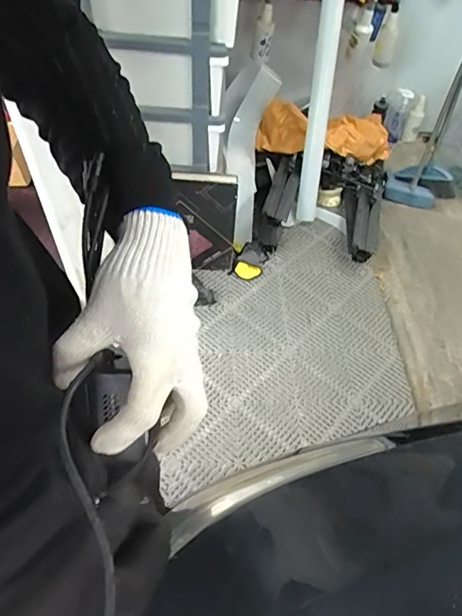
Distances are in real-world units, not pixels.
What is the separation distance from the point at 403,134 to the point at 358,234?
0.40 meters

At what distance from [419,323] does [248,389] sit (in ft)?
2.02

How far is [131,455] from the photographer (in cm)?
35.9

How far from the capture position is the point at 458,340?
1461mm

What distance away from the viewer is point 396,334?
1.54 meters

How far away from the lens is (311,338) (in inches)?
60.51

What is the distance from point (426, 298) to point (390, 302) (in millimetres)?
123

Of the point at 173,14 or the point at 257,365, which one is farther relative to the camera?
the point at 257,365

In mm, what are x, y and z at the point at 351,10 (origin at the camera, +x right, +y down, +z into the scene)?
(350, -861, 1396)

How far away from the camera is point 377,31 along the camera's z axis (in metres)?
1.39

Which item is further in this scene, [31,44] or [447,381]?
[447,381]

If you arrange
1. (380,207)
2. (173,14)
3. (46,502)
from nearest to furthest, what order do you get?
(46,502) < (173,14) < (380,207)

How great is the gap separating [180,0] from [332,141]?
732mm

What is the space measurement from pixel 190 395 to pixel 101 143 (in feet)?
0.69

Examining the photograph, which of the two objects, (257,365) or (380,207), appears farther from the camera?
(380,207)

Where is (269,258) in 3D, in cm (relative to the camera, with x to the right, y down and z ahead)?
(14.1, -17.3, 168.4)

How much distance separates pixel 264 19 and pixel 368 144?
1.679 ft

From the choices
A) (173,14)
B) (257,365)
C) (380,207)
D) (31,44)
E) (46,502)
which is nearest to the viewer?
(46,502)

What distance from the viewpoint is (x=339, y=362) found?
1485mm

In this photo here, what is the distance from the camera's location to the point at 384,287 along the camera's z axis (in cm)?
160.3

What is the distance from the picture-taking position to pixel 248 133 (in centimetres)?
168.8

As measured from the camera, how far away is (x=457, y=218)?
1.62m

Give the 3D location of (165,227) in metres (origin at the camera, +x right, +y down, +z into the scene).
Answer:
(-0.049, -0.060, 0.358)
